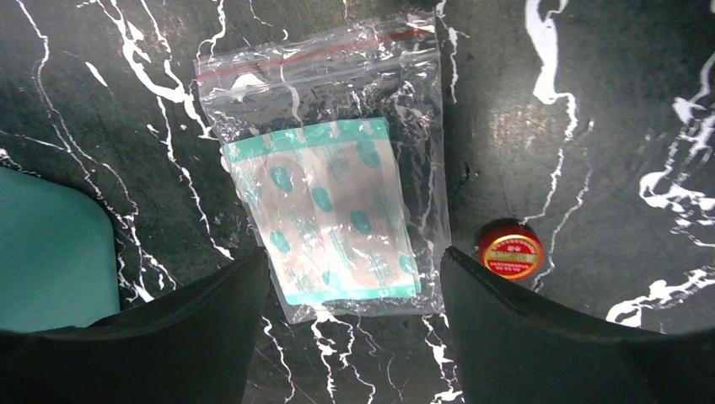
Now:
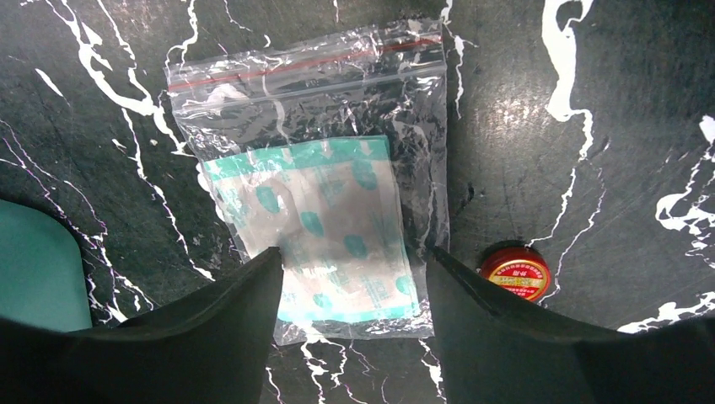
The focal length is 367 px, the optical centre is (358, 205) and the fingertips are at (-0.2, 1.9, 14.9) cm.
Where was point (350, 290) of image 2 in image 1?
[357, 268]
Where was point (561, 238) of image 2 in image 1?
[552, 216]
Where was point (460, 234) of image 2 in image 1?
[459, 212]
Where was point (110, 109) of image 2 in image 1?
[146, 97]
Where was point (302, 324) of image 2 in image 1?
[312, 303]
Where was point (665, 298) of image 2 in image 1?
[655, 276]
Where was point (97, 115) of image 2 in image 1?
[135, 103]
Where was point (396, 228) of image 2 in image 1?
[398, 206]
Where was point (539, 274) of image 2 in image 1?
[532, 250]
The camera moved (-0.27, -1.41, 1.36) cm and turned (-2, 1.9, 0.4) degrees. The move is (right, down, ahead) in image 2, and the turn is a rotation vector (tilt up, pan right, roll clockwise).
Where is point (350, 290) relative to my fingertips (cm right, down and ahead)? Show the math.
Match in image 1: (357, 268)
Lens distortion: small
Without the rotation = (357, 268) rotated by (2, -1.9, -0.4) degrees = (345, 255)
Disparity in y = 255 - 290 = -35 px
Pixels from centre = 255 - 205 = 50 px
Depth = (focal length × move down - pixels from centre × move ahead) / disparity = (367 × (-1.41) - 50 × 1.36) / (-35) = (-517.47 - 68) / (-35) = -585.47 / (-35) = 16.7 cm
Right of the camera = (x - centre x) × depth / focal length = (350 - 358) × 16.7 / 367 = -0.4 cm
Down from the camera = (y - centre y) × depth / focal length = (290 - 205) × 16.7 / 367 = 3.9 cm
Offset = (right, down, depth) - fingertips = (-0.4, 3.9, 16.7) - (-0.2, 1.9, 14.9) = (-0.2, 2.0, 1.8) cm
Between the fingers? no
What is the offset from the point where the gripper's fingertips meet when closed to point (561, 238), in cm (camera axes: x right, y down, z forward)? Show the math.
Match in image 1: (552, 216)
Lens distortion: small
Without the rotation = (552, 216) rotated by (2, -1.9, -0.4) degrees = (537, 202)
Disparity in y = 202 - 238 = -36 px
Pixels from centre = 202 - 205 = -3 px
Depth = (focal length × move down - pixels from centre × move ahead) / disparity = (367 × (-1.41) - (-3) × 1.36) / (-36) = (-517.47 - (-4.08)) / (-36) = -513.39 / (-36) = 14.3 cm
Right of the camera = (x - centre x) × depth / focal length = (561 - 358) × 14.3 / 367 = 7.9 cm
Down from the camera = (y - centre y) × depth / focal length = (238 - 205) × 14.3 / 367 = 1.3 cm
Offset = (right, down, depth) - fingertips = (7.9, 1.3, 14.3) - (-0.2, 1.9, 14.9) = (8.1, -0.6, -0.6) cm
Between the fingers? no
